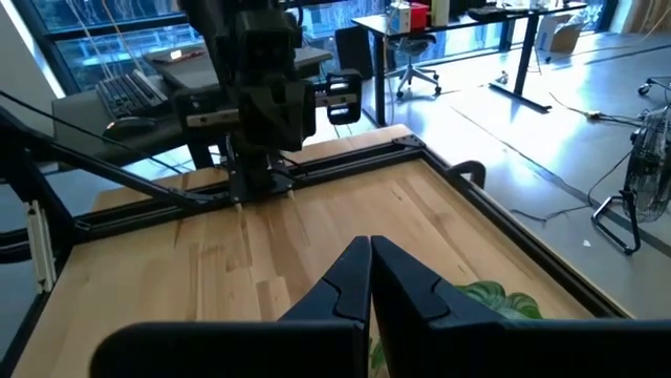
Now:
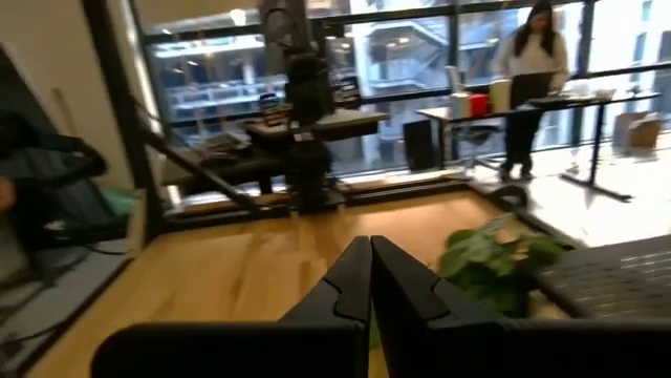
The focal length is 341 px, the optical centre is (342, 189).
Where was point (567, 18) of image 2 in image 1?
out of view
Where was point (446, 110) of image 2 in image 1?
[384, 21]
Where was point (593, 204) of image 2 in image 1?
[517, 116]
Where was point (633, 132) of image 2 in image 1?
[555, 37]
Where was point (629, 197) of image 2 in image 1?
[549, 108]
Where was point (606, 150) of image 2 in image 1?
[531, 56]
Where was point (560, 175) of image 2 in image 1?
[490, 85]
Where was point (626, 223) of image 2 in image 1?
[543, 134]
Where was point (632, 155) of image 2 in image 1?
[552, 61]
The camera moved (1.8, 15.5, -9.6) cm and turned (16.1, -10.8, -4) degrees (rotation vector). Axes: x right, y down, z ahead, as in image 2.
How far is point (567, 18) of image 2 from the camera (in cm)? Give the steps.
In image 1: out of view, so can't triangulate
Estimated depth ≈ 363.9 cm
